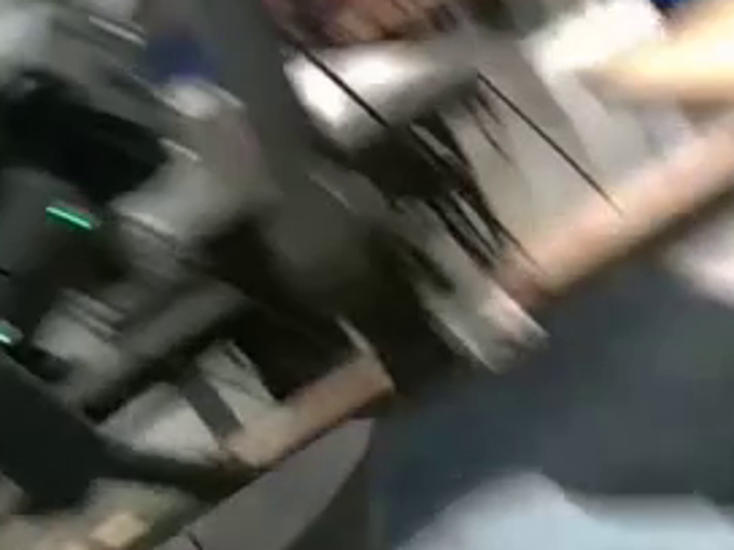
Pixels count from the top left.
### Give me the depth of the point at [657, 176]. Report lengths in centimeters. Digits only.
74.6

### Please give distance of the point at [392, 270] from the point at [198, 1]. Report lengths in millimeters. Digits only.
212

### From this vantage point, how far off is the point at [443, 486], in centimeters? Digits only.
41.3

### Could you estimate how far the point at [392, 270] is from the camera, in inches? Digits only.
23.7

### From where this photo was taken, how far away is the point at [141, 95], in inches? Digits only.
16.0

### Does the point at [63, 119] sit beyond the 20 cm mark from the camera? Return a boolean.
True

